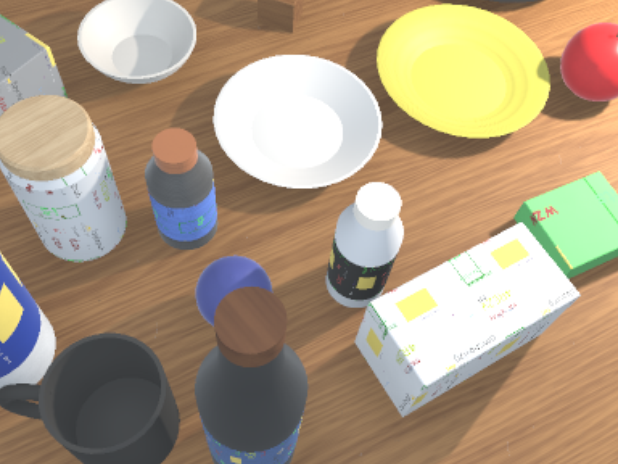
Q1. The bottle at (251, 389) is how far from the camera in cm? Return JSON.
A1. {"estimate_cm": 31.2}

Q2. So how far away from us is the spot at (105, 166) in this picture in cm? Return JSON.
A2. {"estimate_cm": 47.9}

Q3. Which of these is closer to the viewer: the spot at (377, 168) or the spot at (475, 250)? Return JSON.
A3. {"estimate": "spot at (475, 250)"}

